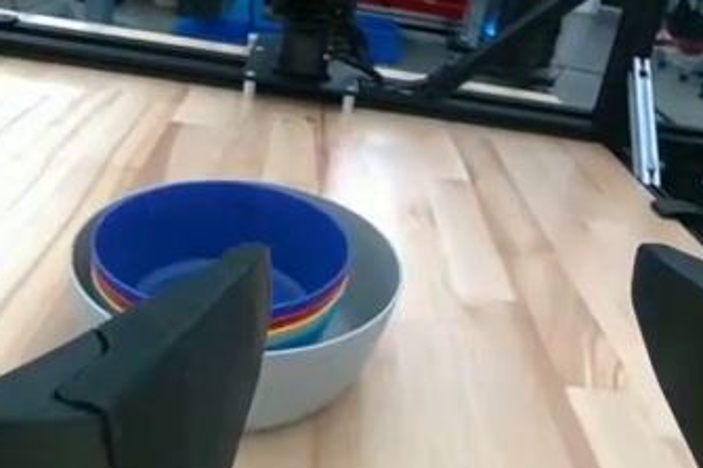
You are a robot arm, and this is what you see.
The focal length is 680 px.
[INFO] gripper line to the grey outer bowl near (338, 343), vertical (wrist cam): Down: 4.6 in
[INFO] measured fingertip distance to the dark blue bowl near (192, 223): 11.6 in
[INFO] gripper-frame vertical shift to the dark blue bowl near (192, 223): Down: 4.2 in
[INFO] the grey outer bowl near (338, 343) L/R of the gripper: Left
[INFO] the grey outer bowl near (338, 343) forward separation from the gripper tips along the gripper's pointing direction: 5.9 in
